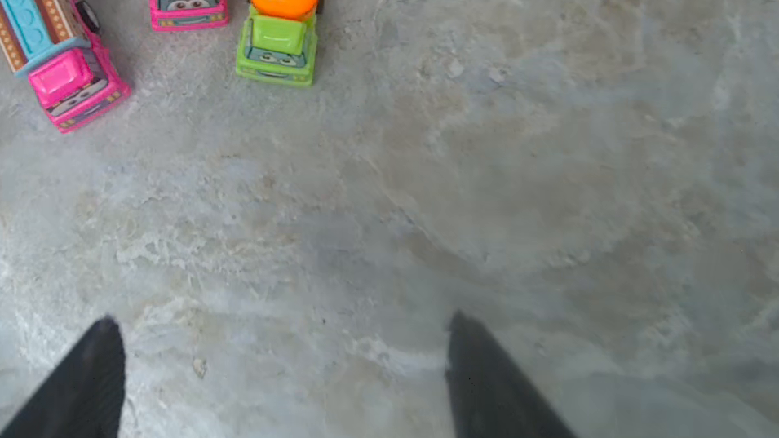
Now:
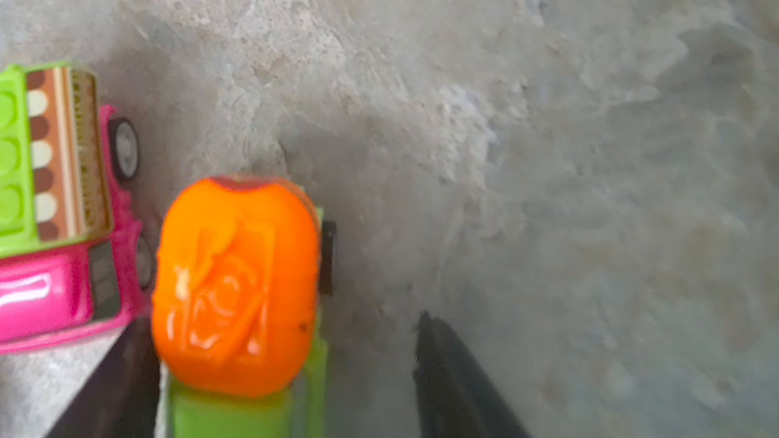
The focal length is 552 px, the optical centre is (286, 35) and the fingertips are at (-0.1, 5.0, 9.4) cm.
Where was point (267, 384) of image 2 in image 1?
[300, 5]
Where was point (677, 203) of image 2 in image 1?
out of view
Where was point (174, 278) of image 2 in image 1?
out of view
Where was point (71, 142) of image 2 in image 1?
out of view
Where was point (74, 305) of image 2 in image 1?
out of view
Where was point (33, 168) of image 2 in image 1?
out of view
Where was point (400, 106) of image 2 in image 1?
out of view
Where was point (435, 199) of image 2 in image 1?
out of view
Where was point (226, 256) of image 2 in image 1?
out of view
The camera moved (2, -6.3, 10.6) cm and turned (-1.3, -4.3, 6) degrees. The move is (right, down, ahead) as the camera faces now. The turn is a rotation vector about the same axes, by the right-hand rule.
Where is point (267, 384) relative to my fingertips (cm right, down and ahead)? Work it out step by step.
Same point in image 1: (300, 5)
Lens distortion: small
Corrected for the turn = (300, 5) rotated by (1.3, 4.3, -6) degrees = (338, -11)
Shift in y = -11 - 384 = -395 px
Pixels from centre = -11 - 35 = -46 px
Depth = (focal length * move down - pixels from centre * move ahead) / shift = (552 * (-6.3) - (-46) * 10.6) / (-395) = (-3477.6 - (-487.6)) / (-395) = -2990 / (-395) = 7.6 cm
Right of the camera ≈ -0.2 cm
Down from the camera ≈ 4.5 cm
From the fingertips = (right, down, depth) - fingertips = (-0.2, 4.5, 7.6) - (-0.1, 5.0, 9.4) = (-0.1, -0.5, -1.8) cm
Between the fingers? maybe
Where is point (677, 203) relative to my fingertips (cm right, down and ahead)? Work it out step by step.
Same point in image 1: out of view, so can't triangulate
Estimated depth ≈ 10.9 cm
Right of the camera ≈ 7.8 cm
Down from the camera ≈ 3.1 cm
From the fingertips = (right, down, depth) - fingertips = (7.8, 3.1, 10.9) - (-0.1, 5.0, 9.4) = (7.9, -1.9, 1.5) cm
Between the fingers? no
